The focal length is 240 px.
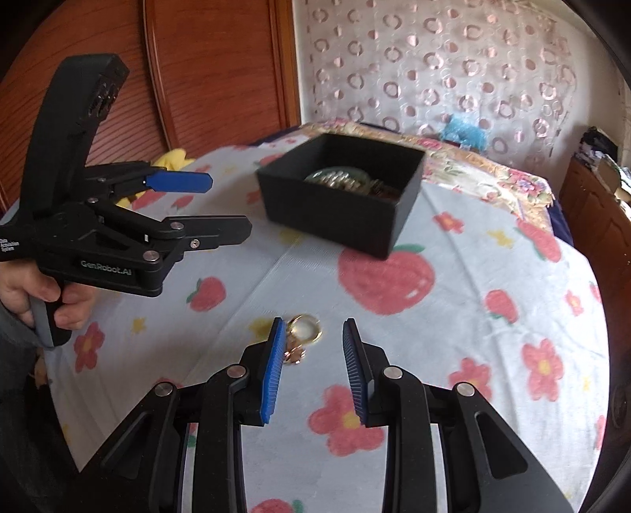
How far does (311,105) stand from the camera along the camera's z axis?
6.446ft

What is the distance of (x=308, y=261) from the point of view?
0.660 feet

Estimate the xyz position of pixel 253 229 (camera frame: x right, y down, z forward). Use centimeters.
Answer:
(-6.1, -3.7, 23.6)

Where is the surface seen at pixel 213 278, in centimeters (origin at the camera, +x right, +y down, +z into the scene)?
(-8.6, 1.1, 19.5)

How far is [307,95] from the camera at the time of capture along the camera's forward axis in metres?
1.901

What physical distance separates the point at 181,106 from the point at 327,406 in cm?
104.2

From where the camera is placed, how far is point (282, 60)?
0.971m

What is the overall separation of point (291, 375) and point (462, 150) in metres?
1.385

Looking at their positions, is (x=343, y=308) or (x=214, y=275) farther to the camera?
(x=214, y=275)

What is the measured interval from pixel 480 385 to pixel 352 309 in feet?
0.350

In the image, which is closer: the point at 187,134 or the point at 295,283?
the point at 295,283

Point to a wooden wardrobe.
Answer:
[197,71]

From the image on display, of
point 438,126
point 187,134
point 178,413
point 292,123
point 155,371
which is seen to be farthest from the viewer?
point 438,126

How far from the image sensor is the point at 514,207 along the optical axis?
0.722 metres

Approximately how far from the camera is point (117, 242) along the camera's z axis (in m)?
0.077

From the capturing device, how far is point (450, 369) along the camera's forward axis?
0.420ft

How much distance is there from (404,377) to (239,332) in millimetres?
121

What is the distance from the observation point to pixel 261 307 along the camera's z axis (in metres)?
0.173
